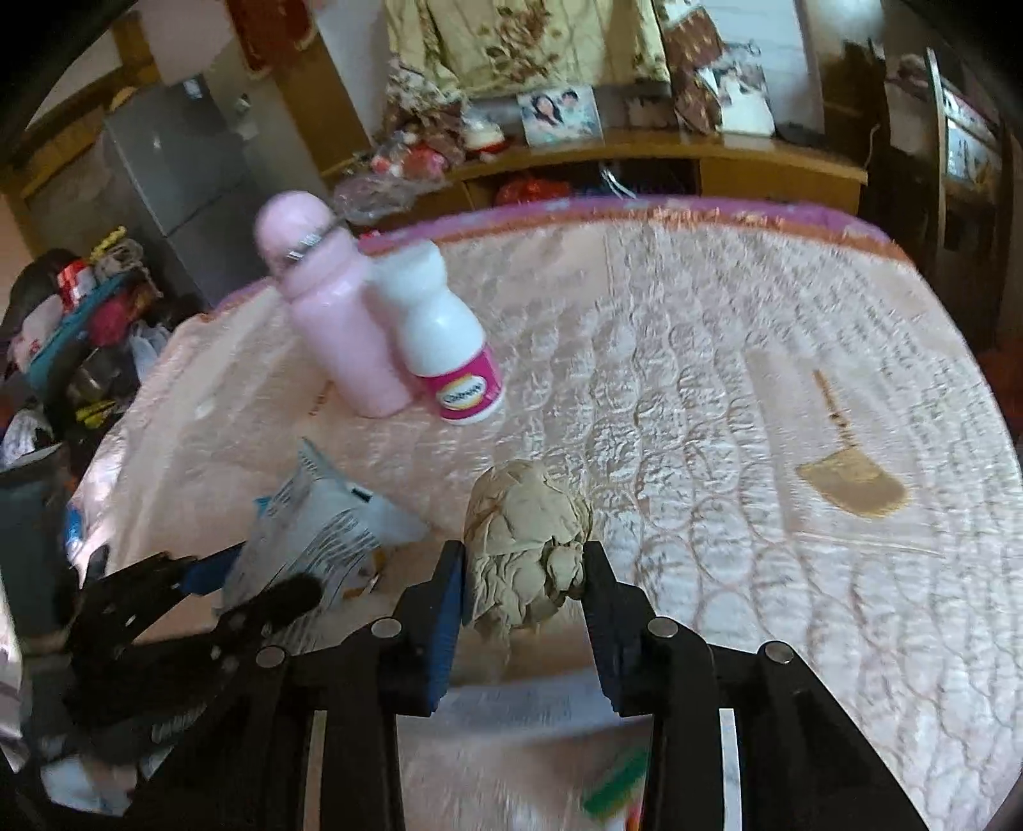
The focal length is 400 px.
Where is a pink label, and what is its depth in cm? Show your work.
Pixel: (467, 390)
Opposite edges: (436, 401), (498, 372)
Span in the image = √((498 − 436)² + (401 − 372)²) = 68 px
Actual span ≈ 4.0 cm
Distance from the camera = focal length × actual span / span in the image = 400 × 4.0 / 68 = 23.5 cm
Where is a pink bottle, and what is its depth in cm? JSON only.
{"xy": [311, 252], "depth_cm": 17.5}
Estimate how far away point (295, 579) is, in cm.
14.4
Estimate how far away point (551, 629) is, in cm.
15.7
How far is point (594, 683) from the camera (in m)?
0.101
